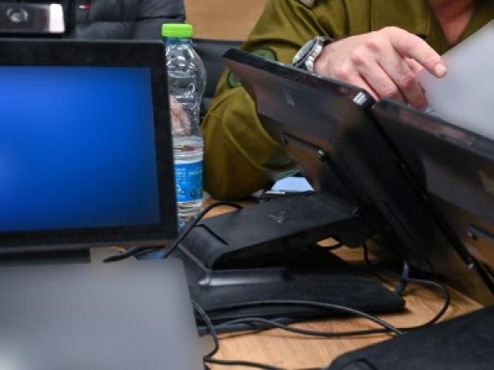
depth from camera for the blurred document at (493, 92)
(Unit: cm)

Looks like 154.9 cm.

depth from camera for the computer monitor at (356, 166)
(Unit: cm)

Looks like 142.1 cm.

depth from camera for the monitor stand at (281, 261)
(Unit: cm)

Looks like 149.7 cm.

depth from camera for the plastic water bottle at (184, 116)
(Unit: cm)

Looks like 181.5 cm.

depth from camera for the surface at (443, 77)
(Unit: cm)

Looks like 157.5 cm.

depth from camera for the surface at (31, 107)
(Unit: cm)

Looks like 127.1 cm.

